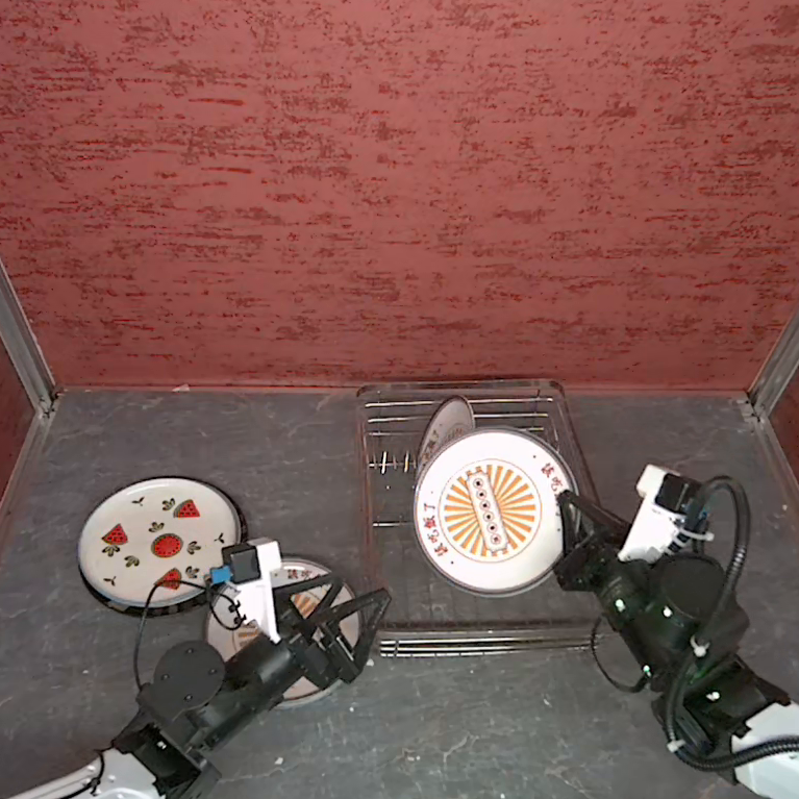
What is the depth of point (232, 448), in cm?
117.8
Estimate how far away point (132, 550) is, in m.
1.010
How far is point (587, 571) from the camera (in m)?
0.709
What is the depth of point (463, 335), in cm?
119.9
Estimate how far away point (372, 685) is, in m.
0.925
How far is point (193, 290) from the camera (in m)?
1.126
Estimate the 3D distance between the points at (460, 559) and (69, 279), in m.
0.724
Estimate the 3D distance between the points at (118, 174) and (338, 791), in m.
0.813
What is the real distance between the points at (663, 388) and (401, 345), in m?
0.463
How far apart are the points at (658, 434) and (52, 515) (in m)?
0.933
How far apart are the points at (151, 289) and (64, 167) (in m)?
0.204
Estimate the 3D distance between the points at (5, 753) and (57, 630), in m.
0.159
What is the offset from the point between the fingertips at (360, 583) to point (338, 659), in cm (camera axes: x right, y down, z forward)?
-1.9, 5.4, -8.5
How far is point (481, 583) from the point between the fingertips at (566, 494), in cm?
13.0
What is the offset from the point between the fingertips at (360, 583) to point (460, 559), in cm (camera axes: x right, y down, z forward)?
10.8, -1.5, 7.2
